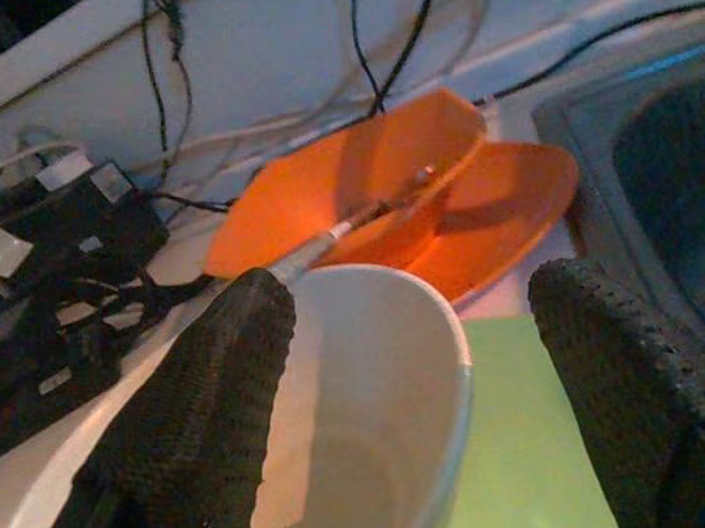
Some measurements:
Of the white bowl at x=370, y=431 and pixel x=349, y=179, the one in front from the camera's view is the white bowl at x=370, y=431.
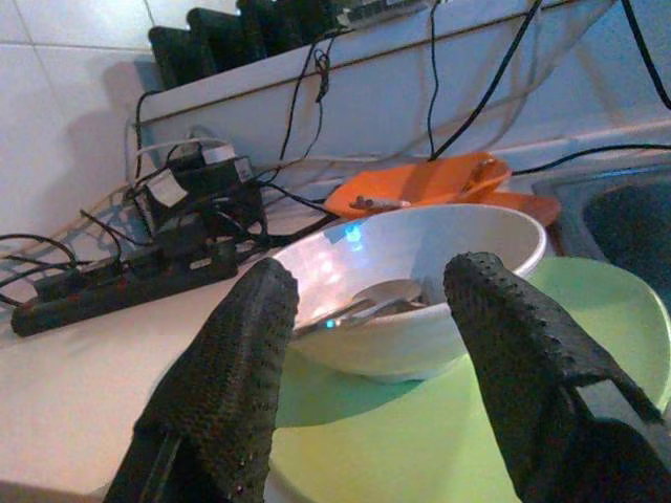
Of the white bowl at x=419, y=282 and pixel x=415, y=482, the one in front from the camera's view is pixel x=415, y=482.
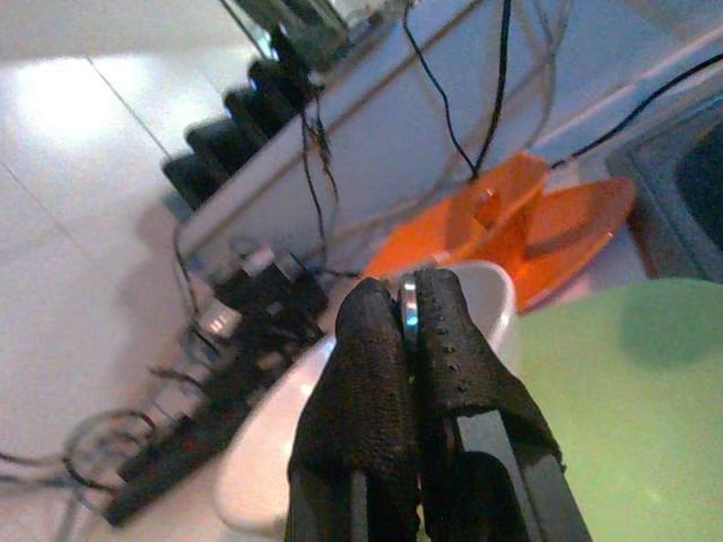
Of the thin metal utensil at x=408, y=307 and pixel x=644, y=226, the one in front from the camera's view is the thin metal utensil at x=408, y=307.
